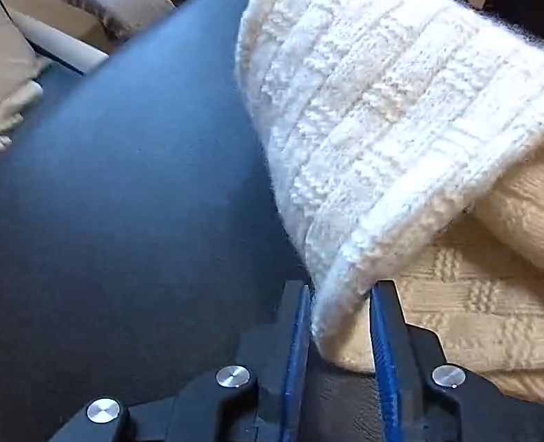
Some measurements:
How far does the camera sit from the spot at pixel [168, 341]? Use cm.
19.3 cm
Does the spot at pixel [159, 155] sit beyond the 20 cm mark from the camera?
Yes
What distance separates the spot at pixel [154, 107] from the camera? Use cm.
27.3 cm
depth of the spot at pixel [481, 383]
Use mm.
71 mm
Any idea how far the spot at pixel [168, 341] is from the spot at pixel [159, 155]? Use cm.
11.3 cm
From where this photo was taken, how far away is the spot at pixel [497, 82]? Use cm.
13.0 cm
